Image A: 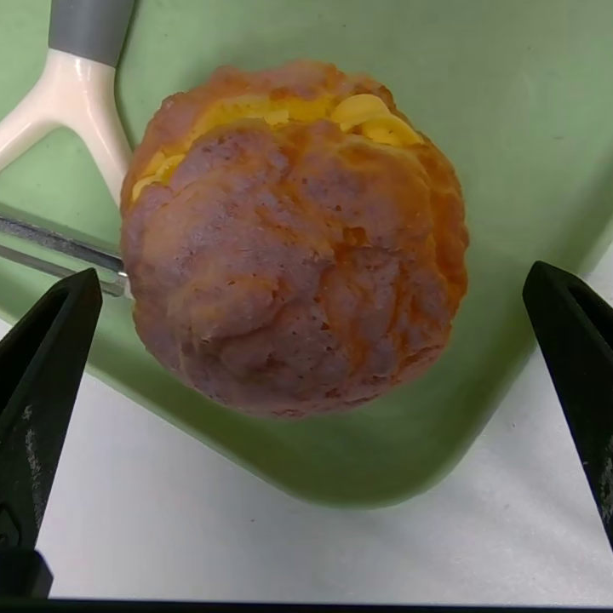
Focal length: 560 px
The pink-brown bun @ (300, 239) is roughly 0.068 m across.
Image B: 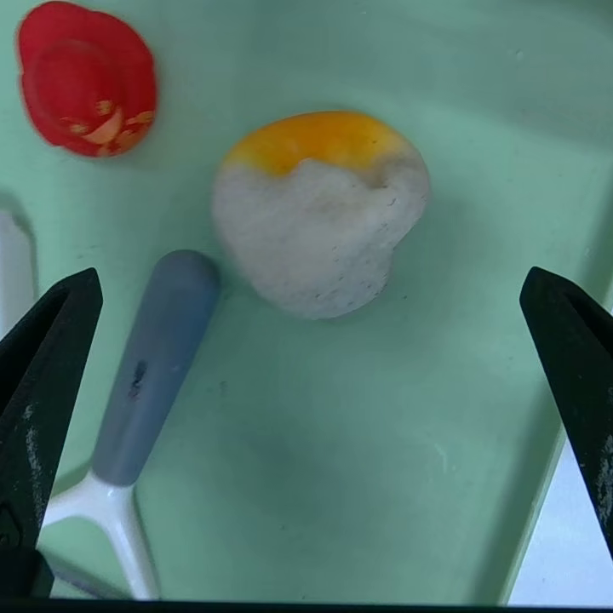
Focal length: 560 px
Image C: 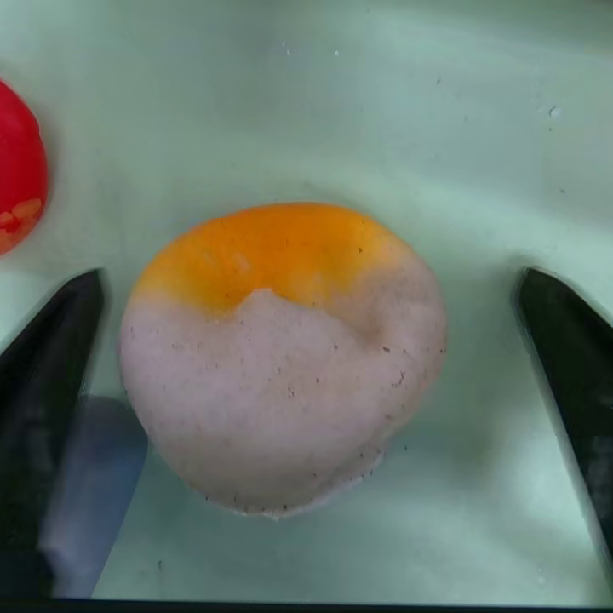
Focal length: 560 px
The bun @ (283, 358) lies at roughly 0.096 m from the camera.
